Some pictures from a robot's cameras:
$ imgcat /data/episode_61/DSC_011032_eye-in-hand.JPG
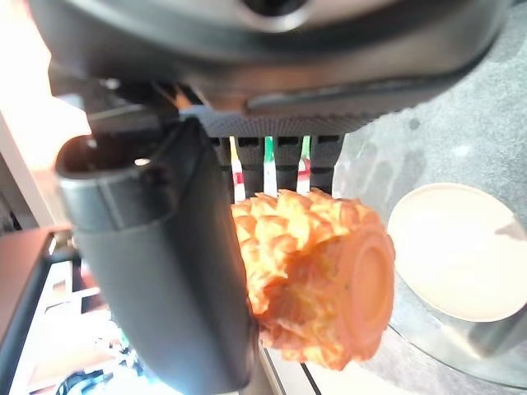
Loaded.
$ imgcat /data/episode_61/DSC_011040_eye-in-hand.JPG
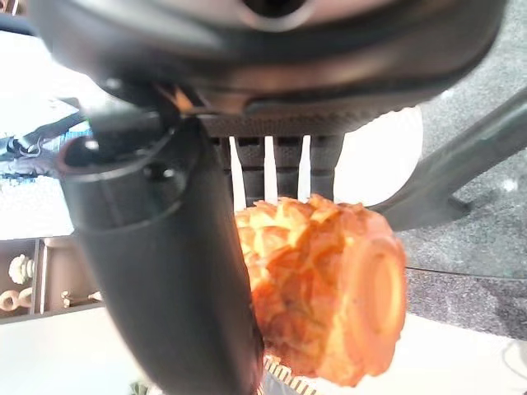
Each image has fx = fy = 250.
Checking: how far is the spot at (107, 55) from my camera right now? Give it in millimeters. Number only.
47

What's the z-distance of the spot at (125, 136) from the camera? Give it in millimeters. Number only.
53

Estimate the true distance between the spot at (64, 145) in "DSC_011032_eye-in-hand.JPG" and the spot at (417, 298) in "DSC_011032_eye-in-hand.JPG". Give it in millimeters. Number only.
511

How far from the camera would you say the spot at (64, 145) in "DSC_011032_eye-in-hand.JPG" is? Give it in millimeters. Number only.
57

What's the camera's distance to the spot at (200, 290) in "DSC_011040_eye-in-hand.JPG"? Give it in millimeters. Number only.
64

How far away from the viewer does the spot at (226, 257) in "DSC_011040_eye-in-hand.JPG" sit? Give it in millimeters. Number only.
69

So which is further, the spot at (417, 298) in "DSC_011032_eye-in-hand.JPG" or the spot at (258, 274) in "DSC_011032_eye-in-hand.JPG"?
spot at (417, 298) in "DSC_011032_eye-in-hand.JPG"

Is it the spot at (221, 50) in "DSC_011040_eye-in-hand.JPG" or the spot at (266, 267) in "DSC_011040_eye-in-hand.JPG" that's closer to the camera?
spot at (221, 50) in "DSC_011040_eye-in-hand.JPG"

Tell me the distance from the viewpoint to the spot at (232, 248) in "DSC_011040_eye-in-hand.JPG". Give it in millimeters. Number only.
71

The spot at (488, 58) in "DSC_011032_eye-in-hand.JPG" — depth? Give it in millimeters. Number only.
497

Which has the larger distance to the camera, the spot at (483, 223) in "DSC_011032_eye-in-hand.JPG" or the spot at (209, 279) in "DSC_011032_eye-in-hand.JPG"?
spot at (483, 223) in "DSC_011032_eye-in-hand.JPG"

